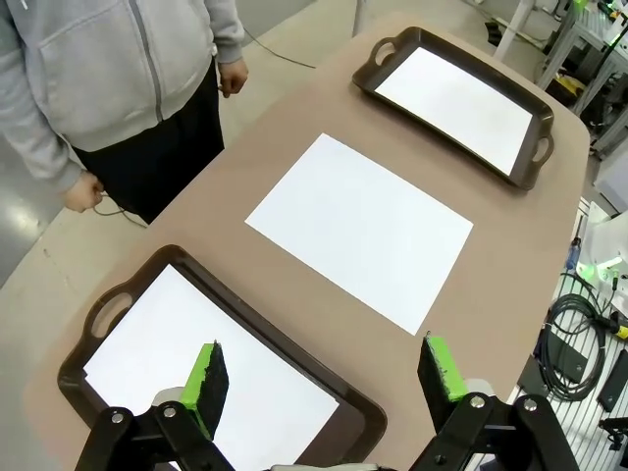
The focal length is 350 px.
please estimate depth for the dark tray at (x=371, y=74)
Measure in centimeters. ~63.9 centimeters
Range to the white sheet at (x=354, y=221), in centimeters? ~53.5 centimeters
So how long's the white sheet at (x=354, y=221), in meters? ~0.300 meters
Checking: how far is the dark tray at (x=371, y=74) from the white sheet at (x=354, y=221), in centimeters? ~32.9 centimeters
